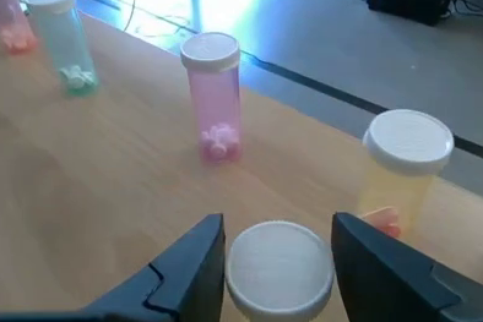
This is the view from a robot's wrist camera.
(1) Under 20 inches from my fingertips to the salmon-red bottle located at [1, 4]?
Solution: Yes
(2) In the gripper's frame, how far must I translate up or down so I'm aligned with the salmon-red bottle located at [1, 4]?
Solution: Up by 2.4 inches
